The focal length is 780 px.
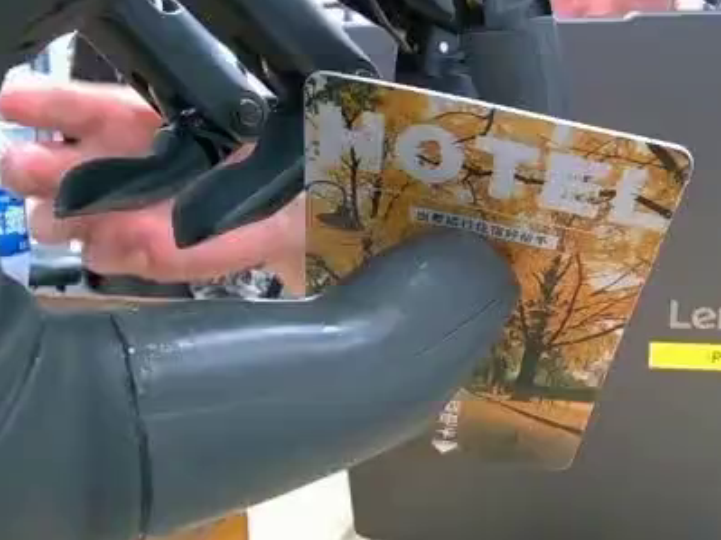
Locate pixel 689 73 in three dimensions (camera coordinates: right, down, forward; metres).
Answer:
(0.120, -0.073, 0.267)

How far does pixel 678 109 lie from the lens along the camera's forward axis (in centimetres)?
27.2

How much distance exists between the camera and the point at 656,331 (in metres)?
0.30

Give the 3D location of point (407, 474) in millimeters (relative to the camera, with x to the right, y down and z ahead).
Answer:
(23, 95, 369)

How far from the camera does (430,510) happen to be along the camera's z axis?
0.37m

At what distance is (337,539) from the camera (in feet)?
1.34

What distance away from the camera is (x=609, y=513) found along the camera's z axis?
1.126ft

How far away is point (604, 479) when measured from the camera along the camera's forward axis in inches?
13.25

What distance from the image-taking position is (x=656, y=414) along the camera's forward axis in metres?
0.32

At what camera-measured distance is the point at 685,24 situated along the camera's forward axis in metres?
0.26

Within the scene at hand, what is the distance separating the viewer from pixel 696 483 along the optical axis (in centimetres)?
32.2

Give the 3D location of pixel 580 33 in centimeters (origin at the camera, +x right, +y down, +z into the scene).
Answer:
(8.1, -8.8, 27.5)
